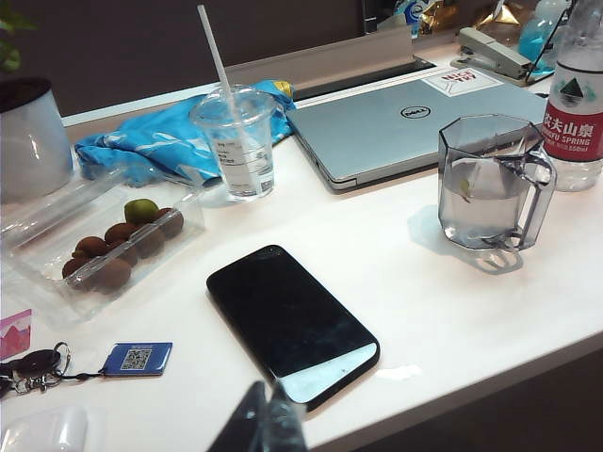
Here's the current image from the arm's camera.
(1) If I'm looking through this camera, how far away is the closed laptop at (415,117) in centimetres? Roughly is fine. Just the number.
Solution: 59
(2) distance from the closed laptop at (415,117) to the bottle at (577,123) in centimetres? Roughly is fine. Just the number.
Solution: 21
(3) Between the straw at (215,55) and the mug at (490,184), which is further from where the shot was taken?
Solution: straw
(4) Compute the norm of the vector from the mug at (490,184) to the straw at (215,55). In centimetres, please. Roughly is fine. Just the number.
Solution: 33
